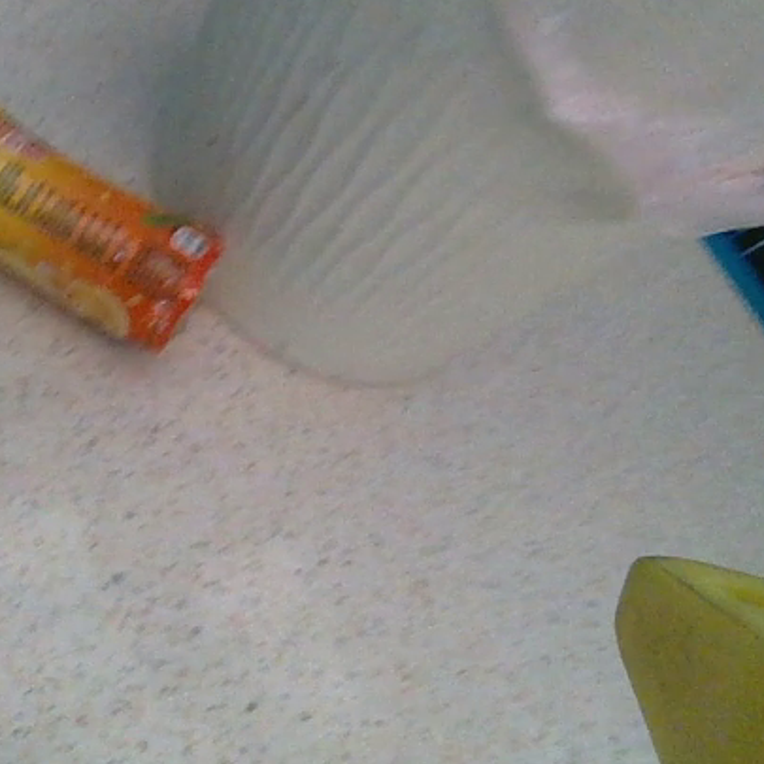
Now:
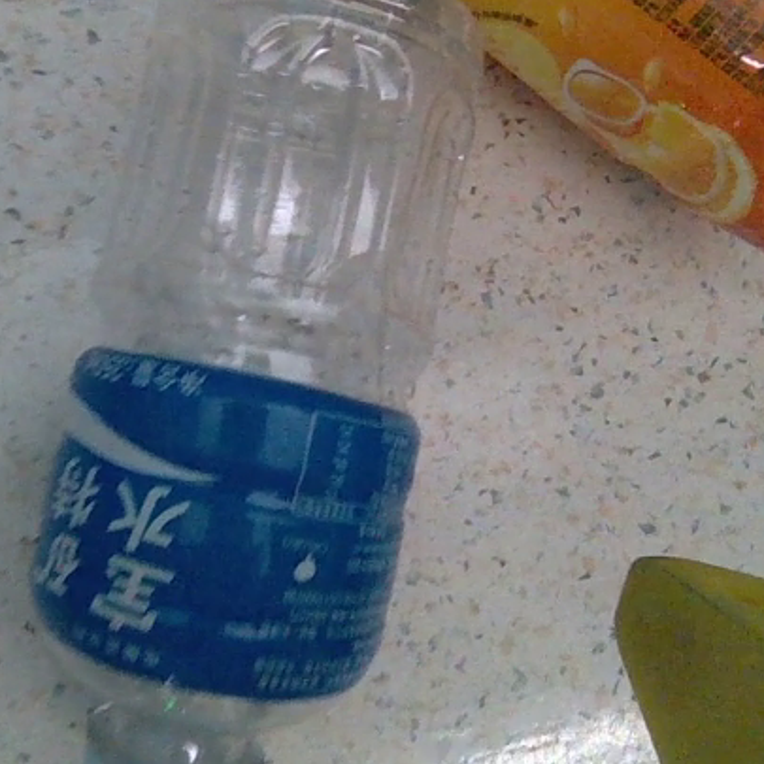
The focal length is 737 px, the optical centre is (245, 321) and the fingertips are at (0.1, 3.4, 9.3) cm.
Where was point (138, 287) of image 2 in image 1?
out of view
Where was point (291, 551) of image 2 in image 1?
out of view
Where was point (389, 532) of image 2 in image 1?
out of view
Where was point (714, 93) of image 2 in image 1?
[94, 273]
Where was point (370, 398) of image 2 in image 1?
out of view
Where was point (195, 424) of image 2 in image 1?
out of view
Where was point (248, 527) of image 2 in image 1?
out of view
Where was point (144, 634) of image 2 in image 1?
out of view
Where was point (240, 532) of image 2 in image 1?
out of view
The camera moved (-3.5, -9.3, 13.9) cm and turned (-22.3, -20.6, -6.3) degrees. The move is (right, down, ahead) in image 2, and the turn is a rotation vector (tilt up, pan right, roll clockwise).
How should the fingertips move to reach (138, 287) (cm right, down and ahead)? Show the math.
In image 1: out of view, so can't triangulate
Estimated depth ~ 11.9 cm
Right of the camera = (x - centre x) * depth / focal length = (138 - 245) * 11.9 / 737 = -1.7 cm
Down from the camera = (y - centre y) * depth / focal length = (287 - 321) * 11.9 / 737 = -0.5 cm
From the fingertips = (right, down, depth) - fingertips = (-1.7, -0.5, 11.9) - (0.1, 3.4, 9.3) = (-1.8, -3.9, 2.6) cm
Would the fingertips close on that exact spot? no
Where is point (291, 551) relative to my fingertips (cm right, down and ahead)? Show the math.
In image 1: out of view, so can't triangulate
Estimated depth ~ 10.6 cm
Right of the camera = (x - centre x) * depth / focal length = (291 - 245) * 10.6 / 737 = 0.7 cm
Down from the camera = (y - centre y) * depth / focal length = (551 - 321) * 10.6 / 737 = 3.3 cm
From the fingertips = (right, down, depth) - fingertips = (0.7, 3.3, 10.6) - (0.1, 3.4, 9.3) = (0.6, -0.1, 1.3) cm
Would the fingertips close on that exact spot? maybe
